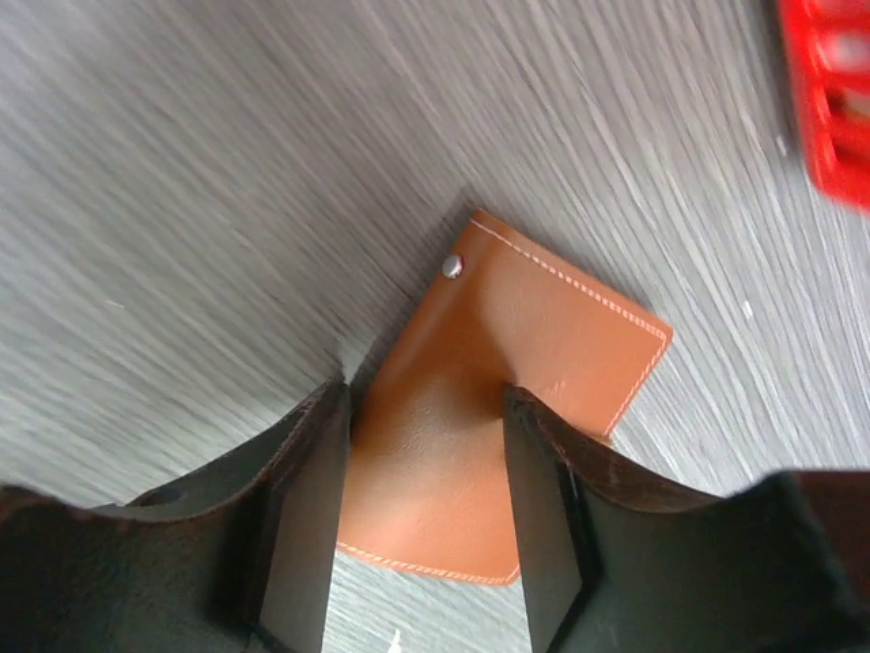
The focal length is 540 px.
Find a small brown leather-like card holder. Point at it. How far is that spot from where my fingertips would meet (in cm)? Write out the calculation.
Where the fingertips would meet: at (424, 395), depth ≈ 14.9 cm
Small brown leather-like card holder: at (518, 319), depth ≈ 14.5 cm
Ahead = object depth - fingertip depth = 14.5 - 14.9 = -0.4 cm
Right of the fingertips ≈ 2.6 cm
Down from the fingertips ≈ -2.1 cm
Total distance = √(ahead² + right² + down²) = √((-0.4)² + 2.6² + (-2.1)²) = 3.4 cm
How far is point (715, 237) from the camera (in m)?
0.17
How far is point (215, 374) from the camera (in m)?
0.14
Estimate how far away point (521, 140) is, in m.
0.14
